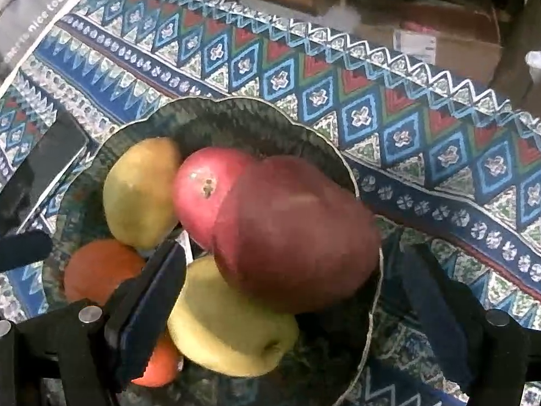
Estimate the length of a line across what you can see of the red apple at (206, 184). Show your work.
Physical span ≈ 5.6 cm
Endpoints: (183, 227), (226, 148)
Apparent span = sqrt((226 - 183)^2 + (227 - 148)^2) = 90 px
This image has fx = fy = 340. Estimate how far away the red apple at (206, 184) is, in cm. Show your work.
Distance from the camera = focal length * physical span / apparent span = 340 * 5.6 / 90 = 21.2 cm
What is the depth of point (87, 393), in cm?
4.6
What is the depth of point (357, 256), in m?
0.13
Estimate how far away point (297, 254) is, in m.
0.12
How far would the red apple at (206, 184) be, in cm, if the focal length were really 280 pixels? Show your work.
Distance from the camera = focal length * physical span / apparent span = 280 * 5.6 / 90 = 17.4 cm
